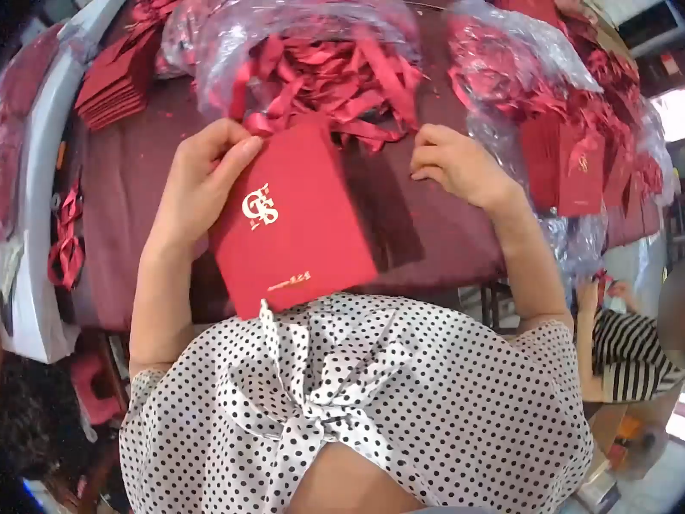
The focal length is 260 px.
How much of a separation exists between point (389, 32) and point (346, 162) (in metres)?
0.175

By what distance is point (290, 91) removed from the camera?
241mm

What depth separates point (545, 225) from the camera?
0.343m

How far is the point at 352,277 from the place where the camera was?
20.5cm

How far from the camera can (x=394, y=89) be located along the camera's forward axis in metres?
0.261

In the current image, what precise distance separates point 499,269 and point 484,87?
0.294 m

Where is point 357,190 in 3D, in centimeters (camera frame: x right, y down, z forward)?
(1.8, -8.1, 31.0)

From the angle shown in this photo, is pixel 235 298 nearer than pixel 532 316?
Yes

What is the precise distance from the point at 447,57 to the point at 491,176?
26.1 centimetres

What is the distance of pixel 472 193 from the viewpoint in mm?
247

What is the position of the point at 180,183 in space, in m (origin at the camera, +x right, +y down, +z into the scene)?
(-0.121, -0.054, 0.163)

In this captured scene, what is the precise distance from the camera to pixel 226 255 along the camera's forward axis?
0.221 m

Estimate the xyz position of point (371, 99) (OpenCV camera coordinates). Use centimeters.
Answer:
(3.3, -18.7, 27.0)

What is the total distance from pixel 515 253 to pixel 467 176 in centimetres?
10.6

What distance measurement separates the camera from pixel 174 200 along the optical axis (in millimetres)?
164

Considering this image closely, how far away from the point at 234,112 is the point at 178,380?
254mm

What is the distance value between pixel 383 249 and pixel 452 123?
0.808ft

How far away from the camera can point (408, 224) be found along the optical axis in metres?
0.316

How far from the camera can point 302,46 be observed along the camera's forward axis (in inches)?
8.71
